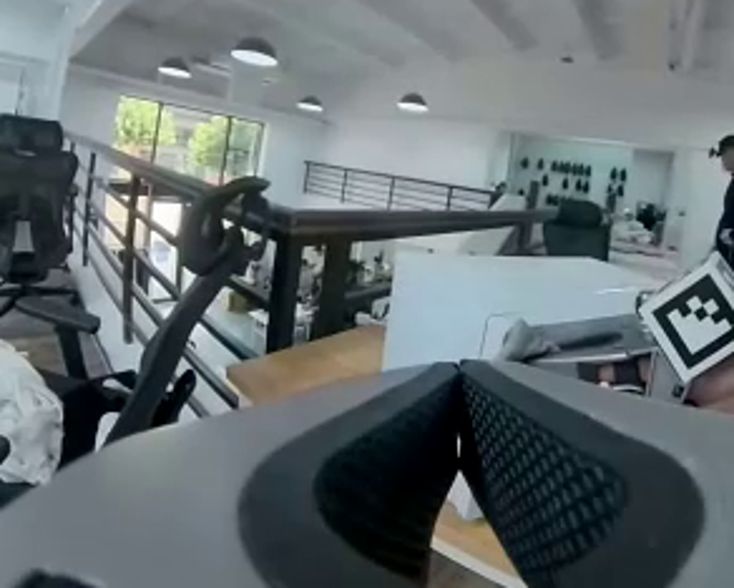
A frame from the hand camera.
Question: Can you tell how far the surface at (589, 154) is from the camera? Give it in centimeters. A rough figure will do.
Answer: Around 442 centimeters

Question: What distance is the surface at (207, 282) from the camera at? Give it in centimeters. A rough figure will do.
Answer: Around 62 centimeters

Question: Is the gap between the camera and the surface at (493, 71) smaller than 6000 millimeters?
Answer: Yes

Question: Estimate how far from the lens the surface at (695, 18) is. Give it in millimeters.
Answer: Around 2197 millimeters

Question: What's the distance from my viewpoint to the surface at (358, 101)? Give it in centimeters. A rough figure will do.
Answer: Around 562 centimeters

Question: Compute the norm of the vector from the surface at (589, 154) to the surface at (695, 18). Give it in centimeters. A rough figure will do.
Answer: Around 236 centimeters

